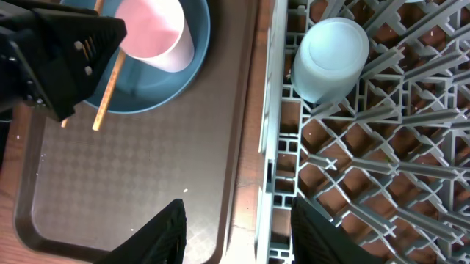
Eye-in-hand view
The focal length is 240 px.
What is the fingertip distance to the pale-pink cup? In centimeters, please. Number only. 22.3
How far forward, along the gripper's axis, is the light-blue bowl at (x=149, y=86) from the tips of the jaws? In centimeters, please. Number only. 24.9
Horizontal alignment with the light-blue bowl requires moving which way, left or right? left
